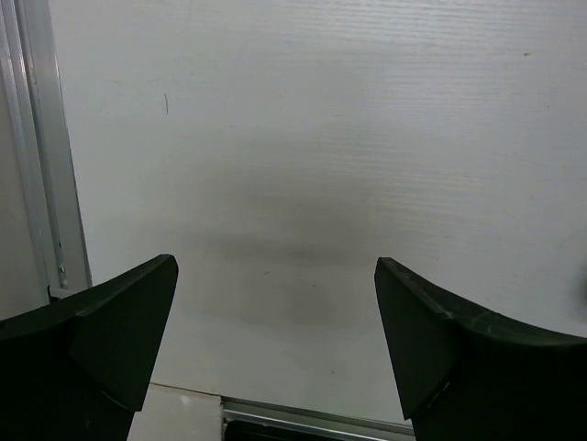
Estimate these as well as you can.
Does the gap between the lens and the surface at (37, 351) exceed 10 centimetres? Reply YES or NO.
NO
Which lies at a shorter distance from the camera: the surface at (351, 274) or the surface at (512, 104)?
the surface at (512, 104)
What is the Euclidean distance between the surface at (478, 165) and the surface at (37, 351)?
24.0 centimetres
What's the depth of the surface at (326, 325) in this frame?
28.6 centimetres
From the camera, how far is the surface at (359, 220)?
25.2 centimetres
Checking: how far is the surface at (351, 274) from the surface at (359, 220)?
4.3 centimetres
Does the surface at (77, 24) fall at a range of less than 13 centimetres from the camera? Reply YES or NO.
NO
